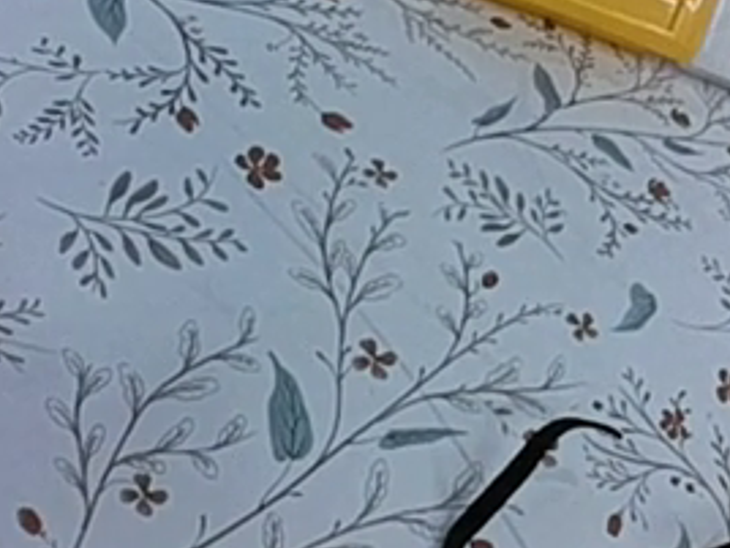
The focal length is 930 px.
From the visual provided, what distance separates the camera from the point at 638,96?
1.354 feet

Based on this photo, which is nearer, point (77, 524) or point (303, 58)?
point (77, 524)

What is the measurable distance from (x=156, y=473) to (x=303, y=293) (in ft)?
0.260

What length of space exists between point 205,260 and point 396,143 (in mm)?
94

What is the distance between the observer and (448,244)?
0.333 m

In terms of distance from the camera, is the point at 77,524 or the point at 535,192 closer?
the point at 77,524

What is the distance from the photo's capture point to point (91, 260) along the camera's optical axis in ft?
0.932

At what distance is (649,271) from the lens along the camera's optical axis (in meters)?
0.359

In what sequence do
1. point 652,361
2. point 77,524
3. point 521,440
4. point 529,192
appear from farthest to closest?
point 529,192 > point 652,361 > point 521,440 > point 77,524

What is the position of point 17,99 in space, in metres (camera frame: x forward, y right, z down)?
(0.303, -0.121, -0.057)

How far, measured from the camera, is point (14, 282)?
0.271m

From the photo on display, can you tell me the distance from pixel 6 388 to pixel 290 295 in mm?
96

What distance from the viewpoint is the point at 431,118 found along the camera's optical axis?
1.191 feet

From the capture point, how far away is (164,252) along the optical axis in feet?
0.966

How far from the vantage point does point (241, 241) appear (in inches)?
12.04

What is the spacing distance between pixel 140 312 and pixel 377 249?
3.41 inches

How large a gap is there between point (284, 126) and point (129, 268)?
0.280 ft

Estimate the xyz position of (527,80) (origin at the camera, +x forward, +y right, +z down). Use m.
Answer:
(0.392, 0.070, -0.084)

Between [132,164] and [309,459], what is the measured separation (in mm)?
115

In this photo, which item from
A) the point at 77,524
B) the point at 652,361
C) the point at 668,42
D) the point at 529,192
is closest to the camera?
the point at 77,524

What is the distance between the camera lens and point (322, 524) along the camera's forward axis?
266 millimetres

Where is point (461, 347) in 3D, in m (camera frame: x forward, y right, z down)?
(0.313, 0.032, 0.025)

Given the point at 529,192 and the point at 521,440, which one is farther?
the point at 529,192
